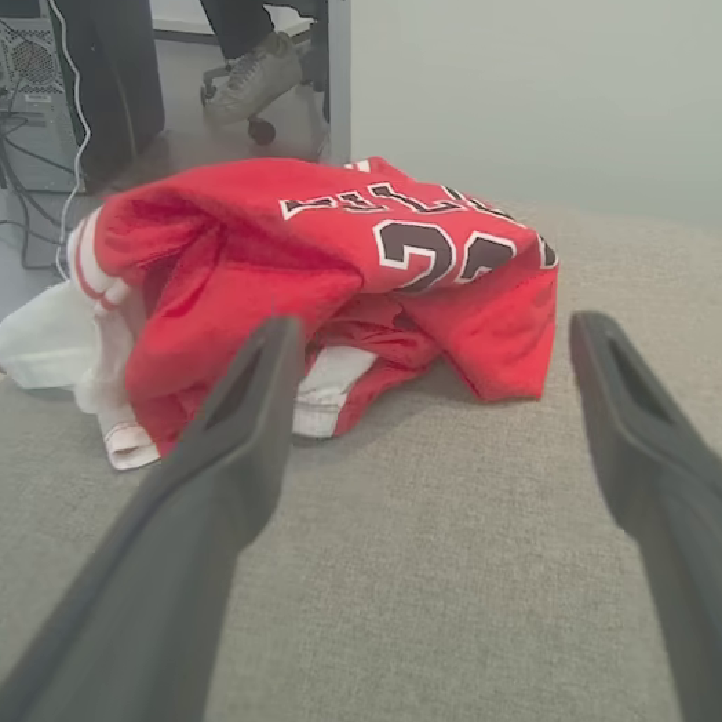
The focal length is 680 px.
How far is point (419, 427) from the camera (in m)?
0.309
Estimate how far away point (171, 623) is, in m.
0.062
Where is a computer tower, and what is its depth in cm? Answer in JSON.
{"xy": [22, 73], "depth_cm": 135.1}
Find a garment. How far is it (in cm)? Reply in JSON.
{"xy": [414, 277], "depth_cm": 26.8}
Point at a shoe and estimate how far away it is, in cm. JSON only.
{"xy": [266, 70], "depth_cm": 172.5}
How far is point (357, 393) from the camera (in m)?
0.293
